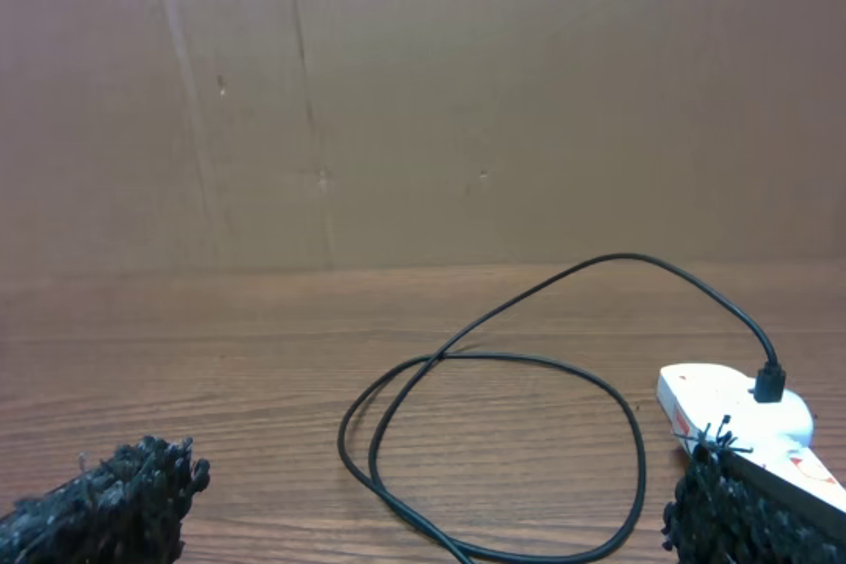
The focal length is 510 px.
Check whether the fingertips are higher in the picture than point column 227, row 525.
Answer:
yes
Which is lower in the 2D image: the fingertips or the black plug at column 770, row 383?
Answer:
the fingertips
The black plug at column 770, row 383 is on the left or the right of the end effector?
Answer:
right
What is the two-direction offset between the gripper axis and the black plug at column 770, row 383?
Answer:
right 186 millimetres; down 102 millimetres
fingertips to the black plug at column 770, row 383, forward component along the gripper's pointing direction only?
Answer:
166 millimetres
